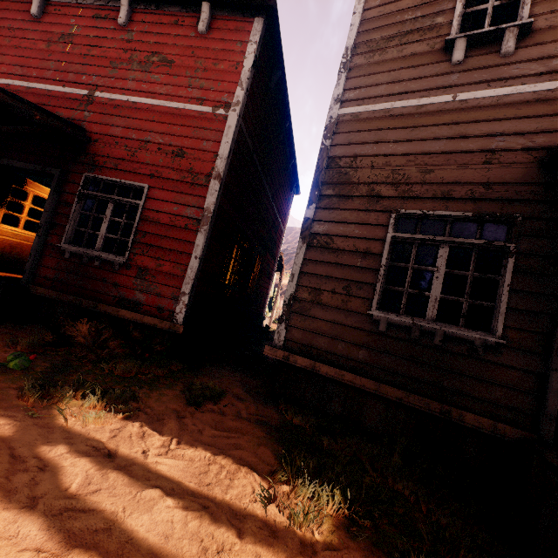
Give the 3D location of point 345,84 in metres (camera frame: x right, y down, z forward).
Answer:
(1.12, -3.27, 4.68)

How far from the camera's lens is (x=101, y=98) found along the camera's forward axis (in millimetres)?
5621

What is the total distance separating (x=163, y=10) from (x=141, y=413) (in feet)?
24.4

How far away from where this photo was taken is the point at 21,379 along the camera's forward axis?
2996 mm

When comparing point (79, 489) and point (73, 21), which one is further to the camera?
point (73, 21)

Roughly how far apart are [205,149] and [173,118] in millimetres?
971

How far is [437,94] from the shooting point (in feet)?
13.0

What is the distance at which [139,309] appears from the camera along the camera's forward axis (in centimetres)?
499

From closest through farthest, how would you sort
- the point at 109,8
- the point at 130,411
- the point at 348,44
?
the point at 130,411 → the point at 348,44 → the point at 109,8

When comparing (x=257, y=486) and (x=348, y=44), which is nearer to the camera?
(x=257, y=486)

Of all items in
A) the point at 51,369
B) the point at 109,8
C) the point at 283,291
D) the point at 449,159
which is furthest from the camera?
the point at 283,291

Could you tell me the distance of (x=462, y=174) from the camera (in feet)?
11.9

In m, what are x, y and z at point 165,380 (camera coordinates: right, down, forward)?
(-1.63, 1.45, 3.99)

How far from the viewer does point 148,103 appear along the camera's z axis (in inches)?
215

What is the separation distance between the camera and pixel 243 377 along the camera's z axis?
501cm

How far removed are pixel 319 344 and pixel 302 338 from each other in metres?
0.27

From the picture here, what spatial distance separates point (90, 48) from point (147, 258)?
15.6ft

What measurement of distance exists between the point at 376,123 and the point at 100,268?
17.6ft

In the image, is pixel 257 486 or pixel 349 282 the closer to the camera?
pixel 257 486

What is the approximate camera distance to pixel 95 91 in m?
5.65

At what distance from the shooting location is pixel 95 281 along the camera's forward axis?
5176 mm

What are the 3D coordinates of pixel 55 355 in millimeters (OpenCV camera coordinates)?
(-3147, 1073, 3926)

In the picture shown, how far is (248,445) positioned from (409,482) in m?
1.58
